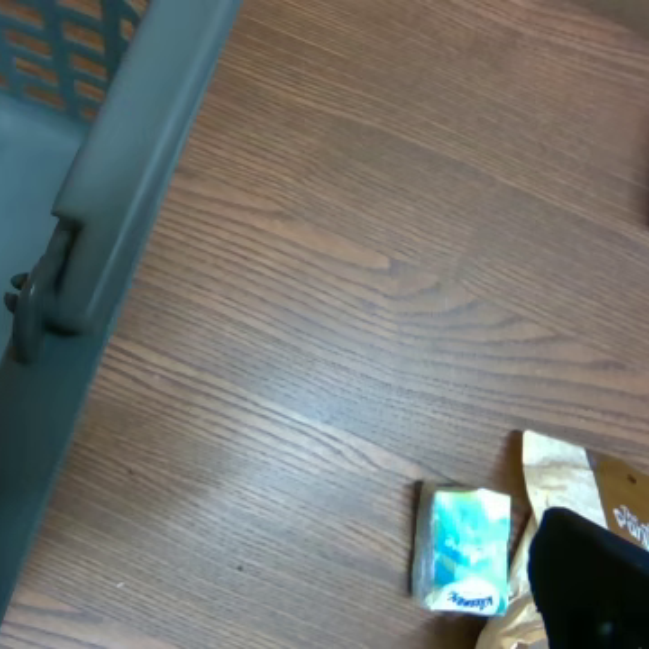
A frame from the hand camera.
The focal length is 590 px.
How much jaw opening does the teal packet at (466,514) require? Use cm. Number only.
5.5

